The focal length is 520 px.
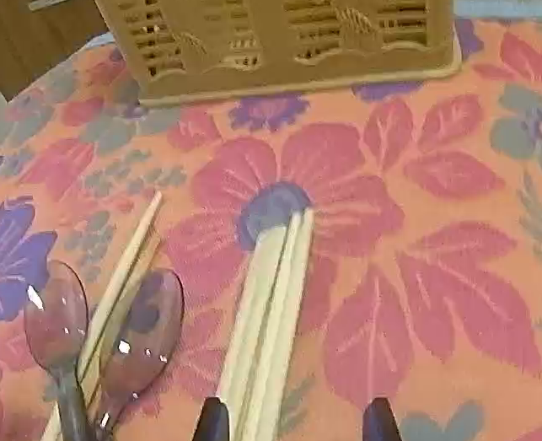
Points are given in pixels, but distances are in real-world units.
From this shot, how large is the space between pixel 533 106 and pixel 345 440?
0.18m

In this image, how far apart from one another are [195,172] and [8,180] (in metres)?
0.14

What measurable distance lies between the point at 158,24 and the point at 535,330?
0.750 feet

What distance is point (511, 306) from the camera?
0.17 metres

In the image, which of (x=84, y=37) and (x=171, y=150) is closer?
(x=171, y=150)

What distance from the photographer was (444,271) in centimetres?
18.1

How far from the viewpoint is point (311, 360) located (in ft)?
0.56

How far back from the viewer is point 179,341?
0.619 ft

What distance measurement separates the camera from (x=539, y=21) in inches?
10.93

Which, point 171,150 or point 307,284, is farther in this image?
point 171,150

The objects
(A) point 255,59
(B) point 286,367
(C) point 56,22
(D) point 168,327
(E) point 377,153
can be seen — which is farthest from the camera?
(C) point 56,22

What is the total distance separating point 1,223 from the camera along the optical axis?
0.877ft

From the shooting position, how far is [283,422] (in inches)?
6.24

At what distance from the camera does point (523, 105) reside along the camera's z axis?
230mm

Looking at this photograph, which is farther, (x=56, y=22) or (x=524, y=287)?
(x=56, y=22)

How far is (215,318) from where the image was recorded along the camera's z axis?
0.19 metres

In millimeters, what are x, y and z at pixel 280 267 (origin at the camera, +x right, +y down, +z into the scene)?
(3, 18, 194)

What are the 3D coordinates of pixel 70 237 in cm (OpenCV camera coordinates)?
(-9.9, 0.6, 24.2)

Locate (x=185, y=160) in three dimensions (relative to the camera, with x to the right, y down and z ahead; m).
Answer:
(-0.042, -0.030, 0.257)

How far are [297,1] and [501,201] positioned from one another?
0.432 feet

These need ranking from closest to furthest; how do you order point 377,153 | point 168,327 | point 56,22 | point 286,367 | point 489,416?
point 489,416, point 286,367, point 168,327, point 377,153, point 56,22

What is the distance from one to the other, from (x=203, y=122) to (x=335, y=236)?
111 mm

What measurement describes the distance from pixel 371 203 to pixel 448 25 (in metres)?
0.11
